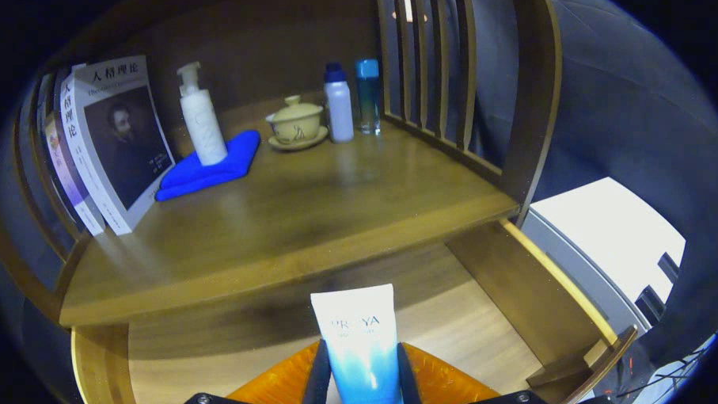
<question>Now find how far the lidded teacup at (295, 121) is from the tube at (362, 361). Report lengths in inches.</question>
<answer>about 12.5 in</answer>
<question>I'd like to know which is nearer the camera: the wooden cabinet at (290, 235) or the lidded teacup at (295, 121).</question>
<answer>the wooden cabinet</answer>
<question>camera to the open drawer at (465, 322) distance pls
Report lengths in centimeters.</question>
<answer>about 22.6 cm</answer>
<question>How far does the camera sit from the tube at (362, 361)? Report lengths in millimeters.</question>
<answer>about 113 mm</answer>
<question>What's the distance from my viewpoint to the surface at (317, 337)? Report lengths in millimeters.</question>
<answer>about 225 mm</answer>
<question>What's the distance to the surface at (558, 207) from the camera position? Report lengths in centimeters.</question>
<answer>about 40.3 cm</answer>
